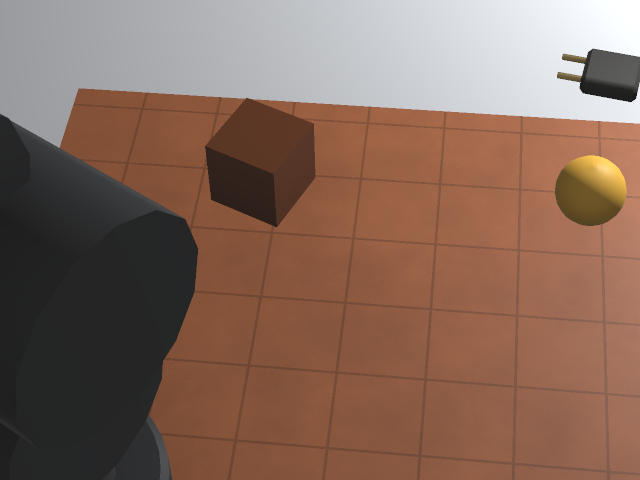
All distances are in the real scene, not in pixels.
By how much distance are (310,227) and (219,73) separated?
0.16 m

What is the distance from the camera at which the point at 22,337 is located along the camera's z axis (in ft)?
1.56

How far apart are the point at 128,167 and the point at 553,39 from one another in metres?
0.31

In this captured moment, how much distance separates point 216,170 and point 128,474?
0.22m

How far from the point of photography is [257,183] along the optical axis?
84.8 cm

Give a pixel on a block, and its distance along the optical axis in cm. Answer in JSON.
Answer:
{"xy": [261, 161], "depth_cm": 84.0}

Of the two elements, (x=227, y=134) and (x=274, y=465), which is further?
(x=227, y=134)

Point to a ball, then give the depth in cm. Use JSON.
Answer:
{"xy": [590, 190], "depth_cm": 83.5}

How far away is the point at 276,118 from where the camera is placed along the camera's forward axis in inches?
34.00

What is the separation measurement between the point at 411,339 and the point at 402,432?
2.51 inches

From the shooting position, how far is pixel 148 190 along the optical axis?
892 mm

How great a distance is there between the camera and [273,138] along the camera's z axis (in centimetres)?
85.2

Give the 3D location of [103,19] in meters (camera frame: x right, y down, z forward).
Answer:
(-0.155, -0.157, 1.005)

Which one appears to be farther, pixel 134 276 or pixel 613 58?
pixel 613 58

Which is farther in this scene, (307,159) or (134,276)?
(307,159)

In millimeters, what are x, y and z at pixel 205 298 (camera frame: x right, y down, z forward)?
(-68, 35, 834)

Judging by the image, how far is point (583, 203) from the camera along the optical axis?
2.748ft

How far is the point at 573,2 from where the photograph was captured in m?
1.01

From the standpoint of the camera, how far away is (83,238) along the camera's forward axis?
48.3 centimetres
